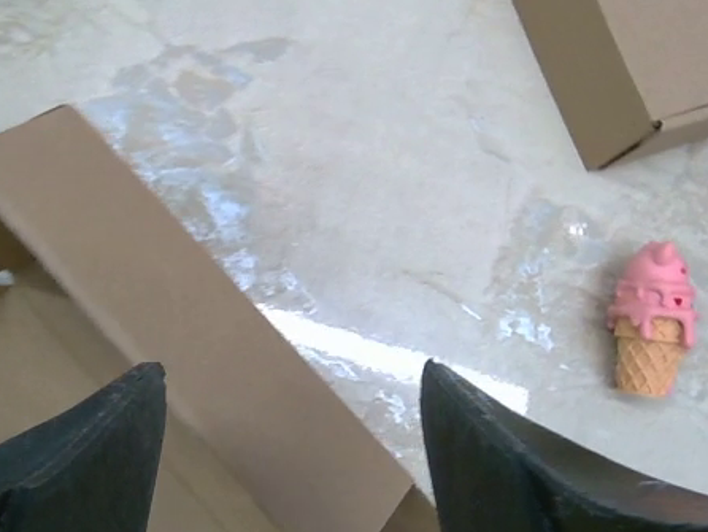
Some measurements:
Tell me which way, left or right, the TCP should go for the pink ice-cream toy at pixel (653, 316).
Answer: I'm going with right.
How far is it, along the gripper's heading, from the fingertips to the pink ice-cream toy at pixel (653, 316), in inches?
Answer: 3.6 inches along the approach axis.
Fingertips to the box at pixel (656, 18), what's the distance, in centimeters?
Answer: I'd put it at 26.4 centimeters.
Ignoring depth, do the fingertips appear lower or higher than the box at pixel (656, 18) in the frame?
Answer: In the frame, the fingertips appear lower than the box at pixel (656, 18).
